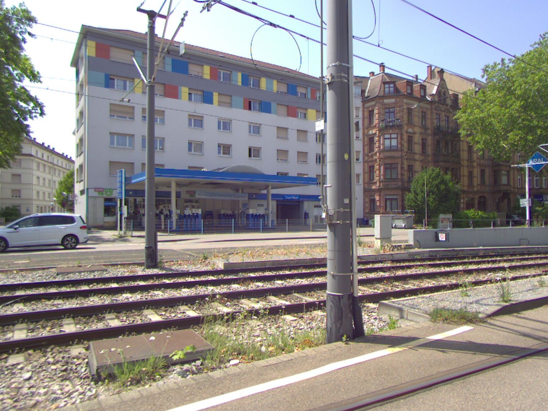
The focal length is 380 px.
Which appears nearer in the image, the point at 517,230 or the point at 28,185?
the point at 517,230

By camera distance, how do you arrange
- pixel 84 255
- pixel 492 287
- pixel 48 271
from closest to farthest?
1. pixel 492 287
2. pixel 48 271
3. pixel 84 255

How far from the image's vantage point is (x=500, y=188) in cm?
6031

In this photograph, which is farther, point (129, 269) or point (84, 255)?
point (84, 255)

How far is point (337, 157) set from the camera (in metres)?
4.71

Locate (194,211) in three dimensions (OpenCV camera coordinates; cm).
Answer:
(-735, 51, 3514)

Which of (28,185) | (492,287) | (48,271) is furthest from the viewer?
(28,185)

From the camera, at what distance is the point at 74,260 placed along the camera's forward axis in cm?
1090

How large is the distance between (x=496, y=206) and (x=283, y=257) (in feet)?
190

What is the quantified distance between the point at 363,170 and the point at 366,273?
40.8 metres

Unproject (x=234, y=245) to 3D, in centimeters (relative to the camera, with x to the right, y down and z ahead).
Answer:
(-171, 165, 1641)

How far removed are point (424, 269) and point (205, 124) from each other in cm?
3601

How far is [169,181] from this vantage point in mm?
40881

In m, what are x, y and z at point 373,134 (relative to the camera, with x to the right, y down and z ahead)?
(12.45, -8.70, 49.02)

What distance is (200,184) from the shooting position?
42957 mm

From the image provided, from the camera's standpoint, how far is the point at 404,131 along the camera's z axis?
159 ft

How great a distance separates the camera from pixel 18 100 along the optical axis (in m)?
32.7

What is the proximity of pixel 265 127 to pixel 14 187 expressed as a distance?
5845cm

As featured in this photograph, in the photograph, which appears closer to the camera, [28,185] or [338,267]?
[338,267]

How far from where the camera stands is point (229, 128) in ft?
148

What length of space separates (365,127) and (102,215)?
109 feet

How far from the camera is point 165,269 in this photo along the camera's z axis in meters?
10.2

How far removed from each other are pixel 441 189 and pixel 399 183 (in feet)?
17.2
